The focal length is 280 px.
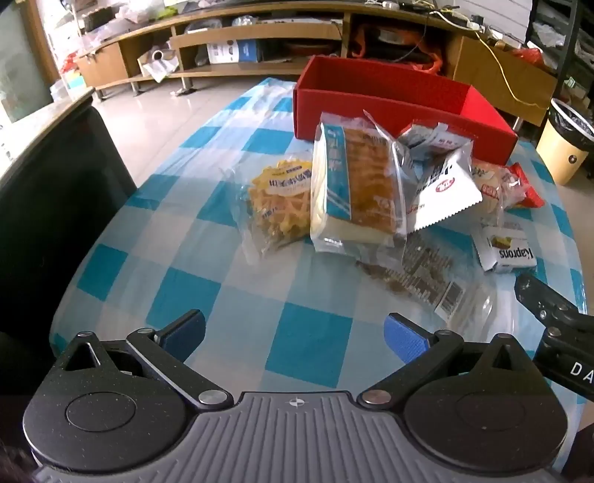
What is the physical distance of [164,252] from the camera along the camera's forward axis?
24.5 centimetres

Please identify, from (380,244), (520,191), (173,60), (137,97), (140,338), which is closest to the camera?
(140,338)

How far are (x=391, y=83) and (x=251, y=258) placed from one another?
38.0 centimetres

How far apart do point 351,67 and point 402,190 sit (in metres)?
0.304

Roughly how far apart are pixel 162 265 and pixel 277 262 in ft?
0.354

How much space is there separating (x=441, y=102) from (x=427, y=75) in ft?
0.184

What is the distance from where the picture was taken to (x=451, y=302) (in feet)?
0.648

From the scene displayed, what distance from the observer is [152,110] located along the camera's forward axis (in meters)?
1.016

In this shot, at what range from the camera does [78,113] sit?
20.2 centimetres

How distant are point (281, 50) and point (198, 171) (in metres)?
1.016

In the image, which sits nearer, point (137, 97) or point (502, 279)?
point (502, 279)

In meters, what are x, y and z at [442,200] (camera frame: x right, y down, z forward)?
(0.110, -0.038, 0.186)

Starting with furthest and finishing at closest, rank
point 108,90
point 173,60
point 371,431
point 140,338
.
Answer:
point 108,90 → point 173,60 → point 140,338 → point 371,431

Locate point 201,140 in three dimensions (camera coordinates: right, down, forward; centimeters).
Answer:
(-13.0, -15.1, 34.4)

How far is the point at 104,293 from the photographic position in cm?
22.2

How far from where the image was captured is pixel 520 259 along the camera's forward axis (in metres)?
0.211

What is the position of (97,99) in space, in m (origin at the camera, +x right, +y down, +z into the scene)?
(-1.318, -1.004, 1.280)

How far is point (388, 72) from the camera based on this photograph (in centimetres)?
37.2

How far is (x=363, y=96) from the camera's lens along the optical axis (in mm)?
262

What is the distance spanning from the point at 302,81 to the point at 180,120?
83.6 cm

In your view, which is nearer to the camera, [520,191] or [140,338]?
[140,338]

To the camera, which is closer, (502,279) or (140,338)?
(140,338)

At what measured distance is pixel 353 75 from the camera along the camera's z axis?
0.390 metres
